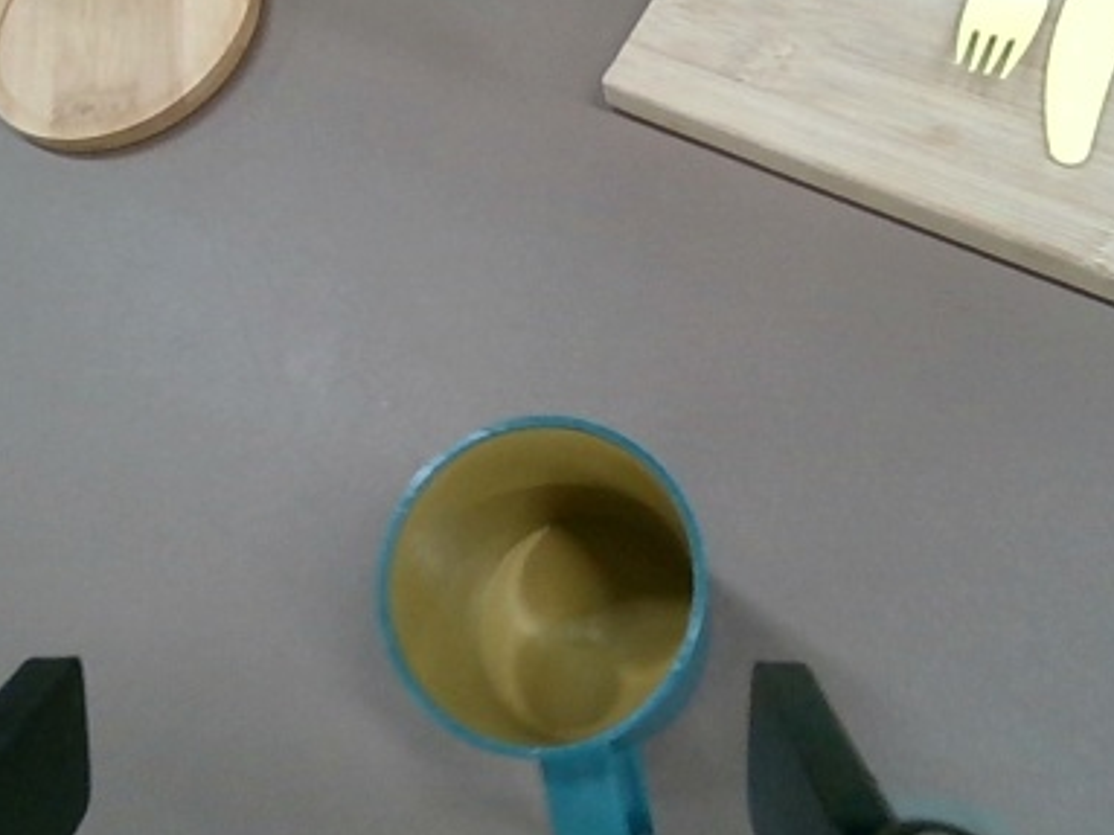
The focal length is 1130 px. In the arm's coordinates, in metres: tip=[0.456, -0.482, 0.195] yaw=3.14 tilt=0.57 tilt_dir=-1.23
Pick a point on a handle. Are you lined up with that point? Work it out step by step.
Handle: pixel (591, 789)
Going straight down, the gripper lands at: (552, 769)
Error right in the picture ≈ 0.008 m
Error up in the picture ≈ -0.005 m
Picture right, in the arm's axes = (cos(yaw), sin(yaw)) = (cos(3.14), sin(3.14)) = (-1.000, 0.002)
Picture up, in the arm's axes = (-sin(yaw), cos(yaw)) = (-0.002, -1.000)
Move = error right · picture right + error up · picture up = 0.008 · (-1.000, 0.002) + (-0.005) · (-0.002, -1.000) = (-0.008, 0.005) m
Goal = tip + move = (0.456, -0.482) + (-0.008, 0.005) = (0.448, -0.477) m
Distance to move = √((-0.008)² + 0.005²) = 0.009 m
Lined up (within 0.02 m)? 0.009 < 0.02, so yes
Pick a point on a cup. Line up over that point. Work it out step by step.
Cup: pixel (542, 592)
Going straight down, the gripper lands at: (552, 769)
Error right in the picture ≈ -0.016 m
Error up in the picture ≈ 0.059 m
Picture right, in the arm's axes = (cos(yaw), sin(yaw)) = (cos(3.14), sin(3.14)) = (-1.000, 0.002)
Picture up, in the arm's axes = (-sin(yaw), cos(yaw)) = (-0.002, -1.000)
Move = error right · picture right + error up · picture up = -0.016 · (-1.000, 0.002) + 0.059 · (-0.002, -1.000) = (0.016, -0.059) m
Goal = tip + move = (0.456, -0.482) + (0.016, -0.059) = (0.472, -0.541) m
Distance to move = √(0.016² + (-0.059)²) = 0.061 m
Already lined up (within 0.02 m)? 0.061 ≥ 0.02, so no
